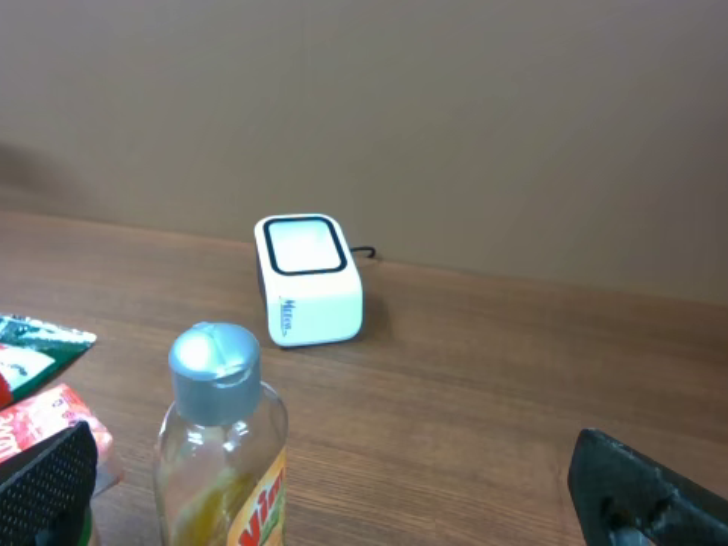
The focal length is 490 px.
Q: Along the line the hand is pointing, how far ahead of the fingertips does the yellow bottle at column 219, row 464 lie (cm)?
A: 5.8 cm more.
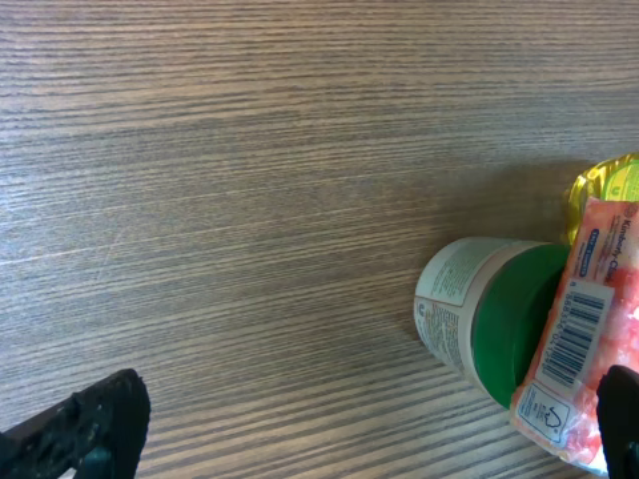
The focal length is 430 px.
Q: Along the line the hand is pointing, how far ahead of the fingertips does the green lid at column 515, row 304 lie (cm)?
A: 4.7 cm more.
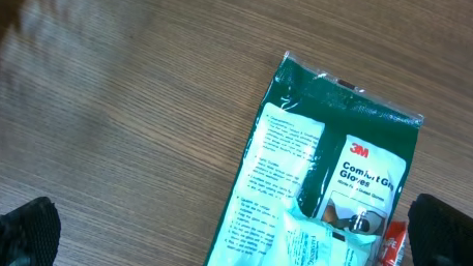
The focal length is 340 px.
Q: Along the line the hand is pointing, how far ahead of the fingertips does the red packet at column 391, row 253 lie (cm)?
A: 10.3 cm more.
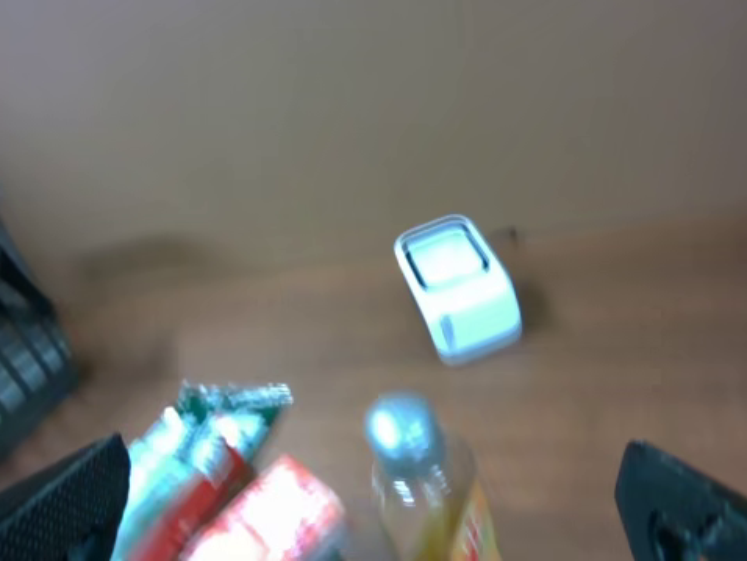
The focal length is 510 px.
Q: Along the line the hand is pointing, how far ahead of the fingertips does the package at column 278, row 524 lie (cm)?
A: 10.7 cm more.
